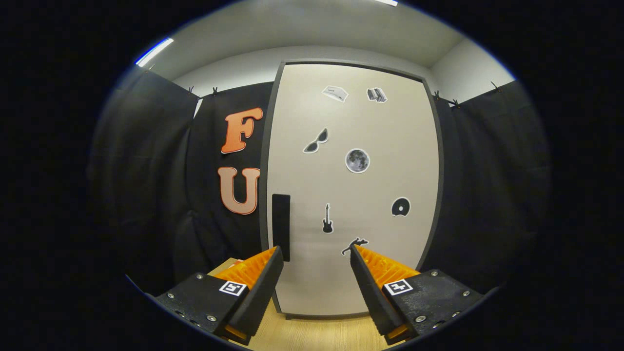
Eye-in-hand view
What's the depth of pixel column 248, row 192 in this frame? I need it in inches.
It's roughly 30.6 inches from the lens.

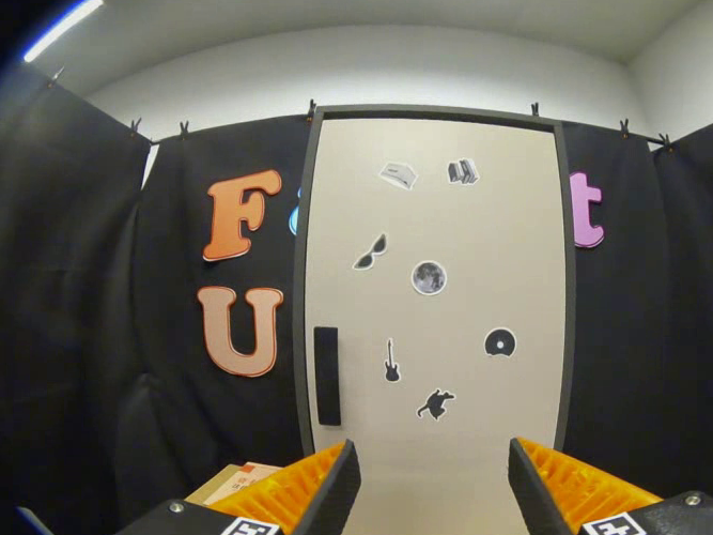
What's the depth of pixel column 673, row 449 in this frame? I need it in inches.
It's roughly 23.1 inches from the lens.

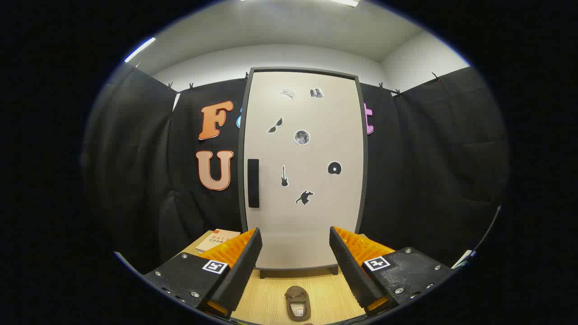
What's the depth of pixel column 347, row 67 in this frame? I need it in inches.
It's roughly 38.9 inches from the lens.

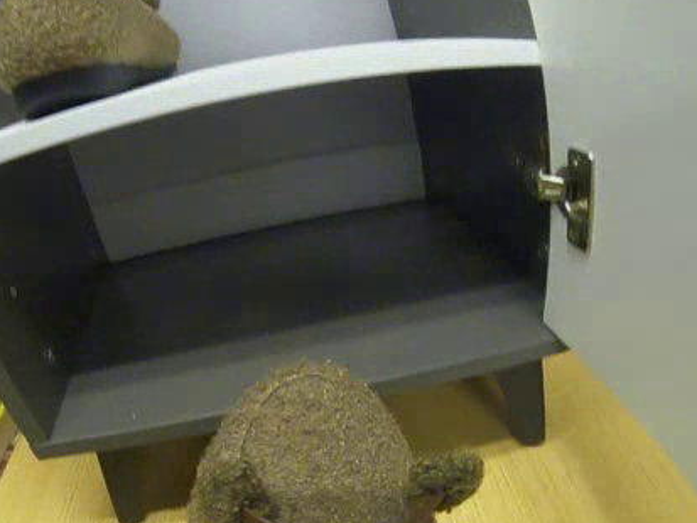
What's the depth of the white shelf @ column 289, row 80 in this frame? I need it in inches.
It's roughly 9.4 inches from the lens.

